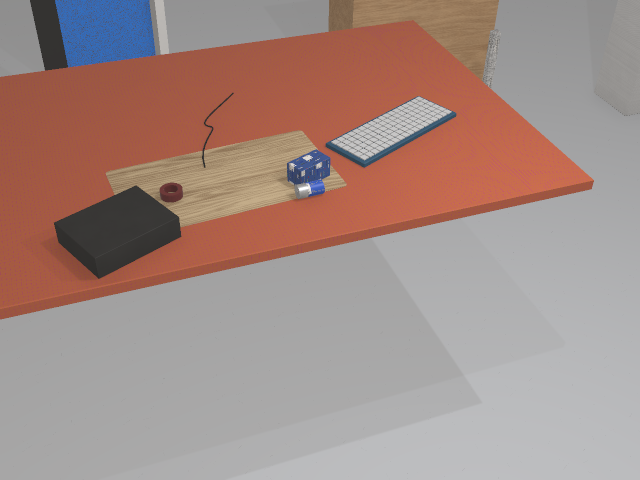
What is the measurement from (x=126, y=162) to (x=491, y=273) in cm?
163.0

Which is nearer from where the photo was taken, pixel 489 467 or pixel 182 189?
pixel 182 189

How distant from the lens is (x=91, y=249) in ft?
5.049

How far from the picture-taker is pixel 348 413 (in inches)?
97.72

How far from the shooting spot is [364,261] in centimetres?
306.7

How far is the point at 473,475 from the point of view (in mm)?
2311

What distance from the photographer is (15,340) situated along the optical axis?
270.2 centimetres

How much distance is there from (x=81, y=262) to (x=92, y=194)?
0.244 metres

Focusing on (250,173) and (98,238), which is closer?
(98,238)

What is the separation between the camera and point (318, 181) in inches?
69.85

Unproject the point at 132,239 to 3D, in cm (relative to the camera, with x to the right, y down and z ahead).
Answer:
(-37.2, -0.1, 156.6)

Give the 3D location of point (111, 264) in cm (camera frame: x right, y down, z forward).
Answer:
(-41.1, 4.8, 155.6)

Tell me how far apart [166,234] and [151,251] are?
1.82 inches

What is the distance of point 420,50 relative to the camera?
2.396 meters

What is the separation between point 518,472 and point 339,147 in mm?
1129

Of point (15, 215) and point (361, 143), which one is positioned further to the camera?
point (361, 143)

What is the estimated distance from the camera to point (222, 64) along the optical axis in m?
2.297
